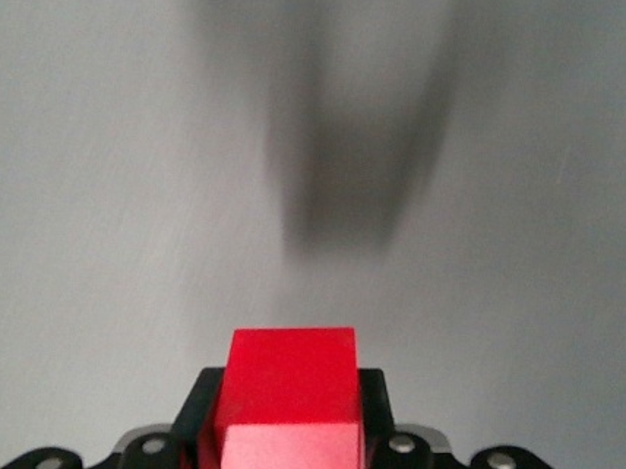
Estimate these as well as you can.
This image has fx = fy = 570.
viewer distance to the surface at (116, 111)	6.8 inches.
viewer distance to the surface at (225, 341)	8.9 inches.
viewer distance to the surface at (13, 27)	6.2 inches.
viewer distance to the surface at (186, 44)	6.4 inches.
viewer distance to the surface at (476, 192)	7.5 inches.
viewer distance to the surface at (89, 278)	8.1 inches.
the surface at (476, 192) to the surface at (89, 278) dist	5.5 inches.
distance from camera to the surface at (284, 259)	8.0 inches.
